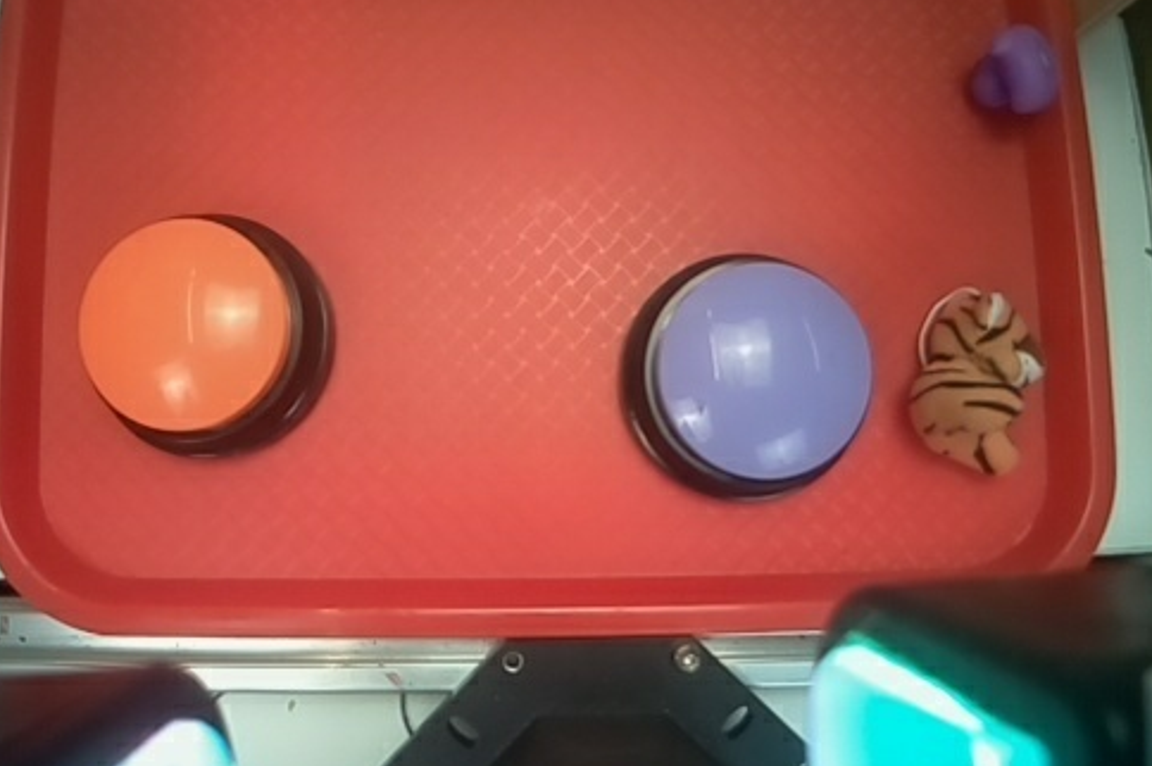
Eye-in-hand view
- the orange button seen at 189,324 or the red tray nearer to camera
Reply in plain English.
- Out of the orange button seen at 189,324 and the red tray, closest to the camera is the orange button.
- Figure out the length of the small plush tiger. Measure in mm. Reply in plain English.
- From one end to the other, the small plush tiger is roughly 63 mm.
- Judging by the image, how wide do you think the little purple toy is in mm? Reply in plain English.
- The estimated width of the little purple toy is 30 mm.
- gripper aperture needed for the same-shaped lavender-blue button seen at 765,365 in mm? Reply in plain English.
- A grasp on the same-shaped lavender-blue button seen at 765,365 requires a jaw opening of about 80 mm.
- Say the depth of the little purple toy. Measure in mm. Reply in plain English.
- The little purple toy sits 279 mm from the camera.
